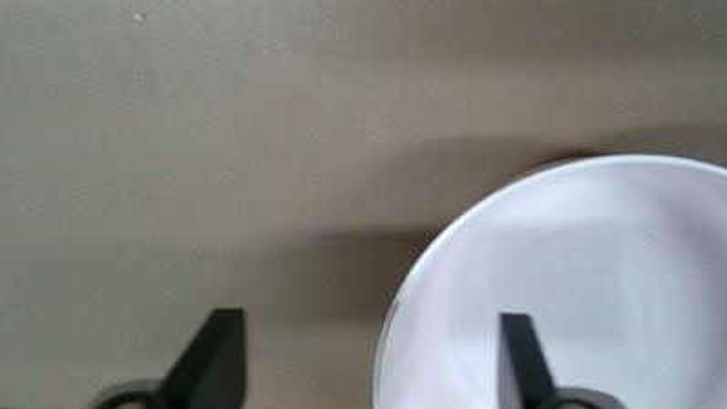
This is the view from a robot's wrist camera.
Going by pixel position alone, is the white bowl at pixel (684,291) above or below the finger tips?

above

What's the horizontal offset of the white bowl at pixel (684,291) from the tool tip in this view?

0.085 metres to the right

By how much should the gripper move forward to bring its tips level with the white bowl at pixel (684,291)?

0.032 metres

